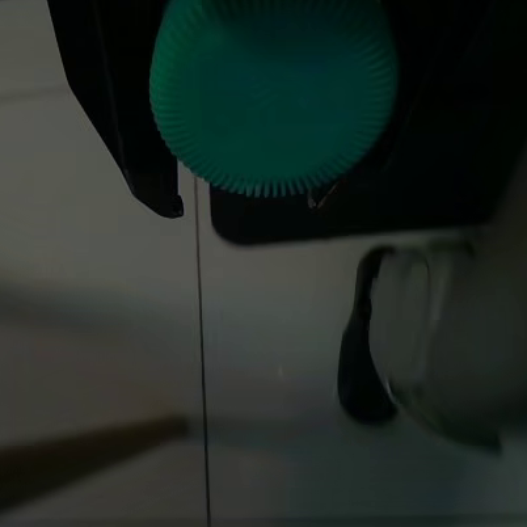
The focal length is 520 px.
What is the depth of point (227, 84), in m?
0.070
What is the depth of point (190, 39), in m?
0.067
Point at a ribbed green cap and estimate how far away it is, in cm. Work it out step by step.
Location: (274, 67)
Endpoints: (151, 70), (397, 70)
Size in pixels = 397 - 151 = 246 px
Actual size ≈ 3.3 cm
Distance = focal length × actual size / size in pixels = 520 × 3.3 / 246 = 7.0 cm
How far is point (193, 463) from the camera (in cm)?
58.1
